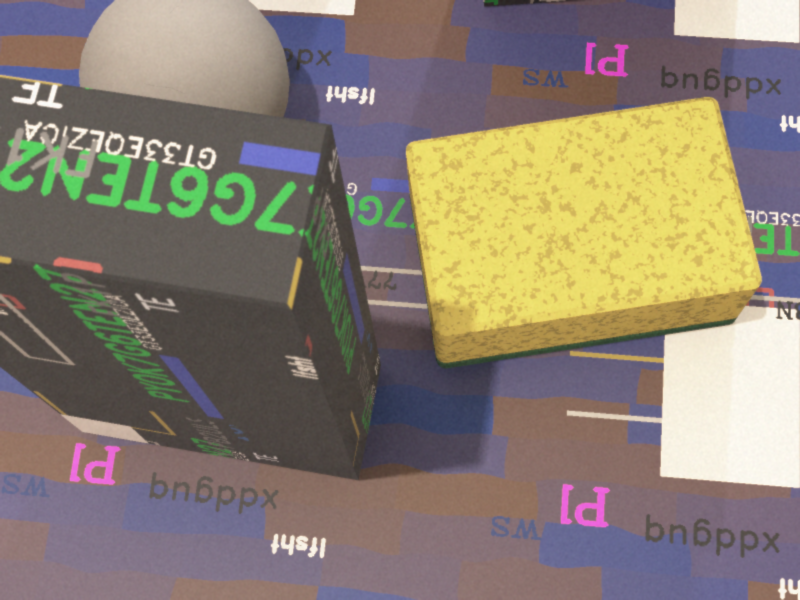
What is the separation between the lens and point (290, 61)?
0.459m

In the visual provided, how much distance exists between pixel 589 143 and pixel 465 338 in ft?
0.236

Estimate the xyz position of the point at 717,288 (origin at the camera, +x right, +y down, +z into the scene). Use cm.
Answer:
(9.4, -0.3, 38.6)

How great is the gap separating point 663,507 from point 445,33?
7.09 inches

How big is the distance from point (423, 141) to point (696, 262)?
0.299 ft

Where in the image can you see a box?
[184, 276]

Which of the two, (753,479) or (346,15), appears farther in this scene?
(346,15)

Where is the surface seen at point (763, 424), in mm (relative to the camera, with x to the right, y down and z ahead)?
(115, 39, 413)

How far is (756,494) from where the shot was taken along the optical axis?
1.331ft

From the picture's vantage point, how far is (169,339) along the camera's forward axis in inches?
11.07

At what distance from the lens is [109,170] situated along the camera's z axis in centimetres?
25.1

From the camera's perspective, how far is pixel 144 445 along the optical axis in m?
0.418

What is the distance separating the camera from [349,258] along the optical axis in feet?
1.013

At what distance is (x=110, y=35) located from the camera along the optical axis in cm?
39.5

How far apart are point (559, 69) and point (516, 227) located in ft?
0.283

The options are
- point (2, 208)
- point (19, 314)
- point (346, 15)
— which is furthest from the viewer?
point (346, 15)

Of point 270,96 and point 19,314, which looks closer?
point 19,314

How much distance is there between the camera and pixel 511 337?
15.67 inches
